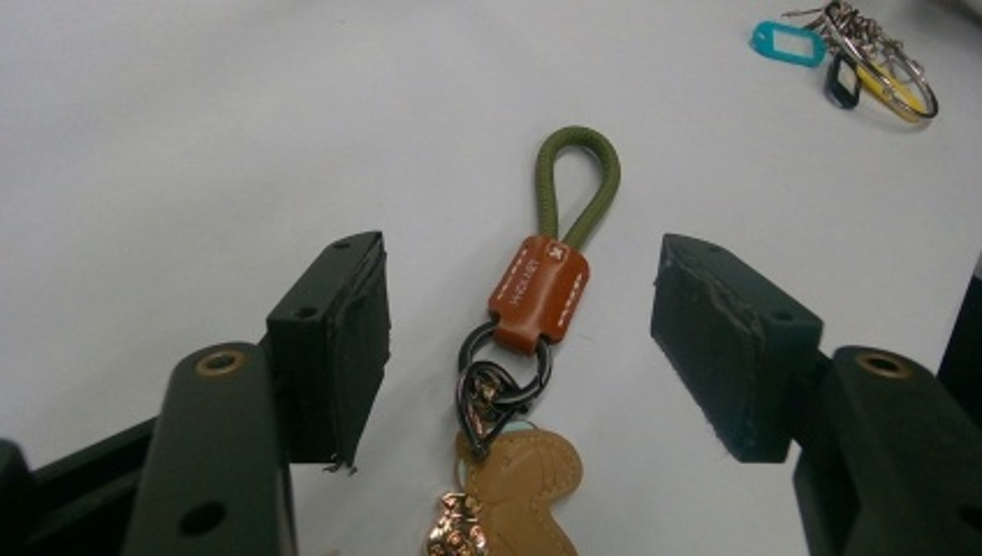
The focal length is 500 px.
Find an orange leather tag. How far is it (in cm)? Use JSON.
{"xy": [536, 295], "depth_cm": 15.6}
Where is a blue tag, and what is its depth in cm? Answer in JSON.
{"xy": [786, 42], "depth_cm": 28.3}
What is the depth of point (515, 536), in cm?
12.7
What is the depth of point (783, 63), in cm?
28.2
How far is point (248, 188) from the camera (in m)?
0.165
